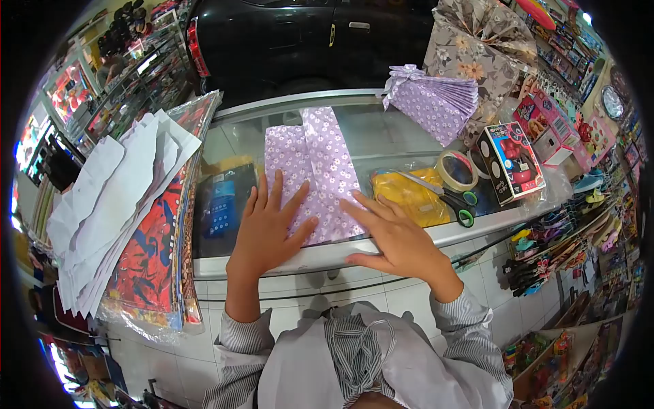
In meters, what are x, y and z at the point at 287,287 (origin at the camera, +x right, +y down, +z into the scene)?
(-0.276, 0.475, 1.229)

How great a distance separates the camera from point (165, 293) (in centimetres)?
22.0

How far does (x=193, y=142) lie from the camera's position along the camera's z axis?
12.76 inches

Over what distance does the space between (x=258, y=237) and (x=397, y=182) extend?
1.285 ft

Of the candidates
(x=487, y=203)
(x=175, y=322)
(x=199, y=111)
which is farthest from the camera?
(x=487, y=203)

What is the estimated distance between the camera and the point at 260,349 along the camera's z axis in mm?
277

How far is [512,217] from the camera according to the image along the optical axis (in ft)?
0.99

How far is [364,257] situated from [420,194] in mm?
321

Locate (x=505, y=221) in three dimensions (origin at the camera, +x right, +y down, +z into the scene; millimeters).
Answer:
(334, 19, 301)

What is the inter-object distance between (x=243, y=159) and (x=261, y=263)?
41.0 cm

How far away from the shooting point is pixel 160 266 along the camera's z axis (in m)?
0.23

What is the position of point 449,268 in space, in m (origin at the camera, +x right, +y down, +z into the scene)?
(0.164, 0.080, 0.252)

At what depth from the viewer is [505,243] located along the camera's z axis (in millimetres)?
1382

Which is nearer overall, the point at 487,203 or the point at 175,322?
the point at 175,322

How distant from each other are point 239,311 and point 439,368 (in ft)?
0.90

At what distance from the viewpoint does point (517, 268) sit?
981 mm

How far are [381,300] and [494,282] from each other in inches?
39.10

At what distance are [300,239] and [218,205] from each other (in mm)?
305

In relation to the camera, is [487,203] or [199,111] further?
[487,203]

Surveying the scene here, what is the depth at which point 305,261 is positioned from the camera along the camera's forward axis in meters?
0.28

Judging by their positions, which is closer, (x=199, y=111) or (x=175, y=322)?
(x=175, y=322)

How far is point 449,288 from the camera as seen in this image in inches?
9.90

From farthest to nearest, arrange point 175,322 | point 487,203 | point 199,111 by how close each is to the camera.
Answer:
point 487,203 > point 199,111 > point 175,322
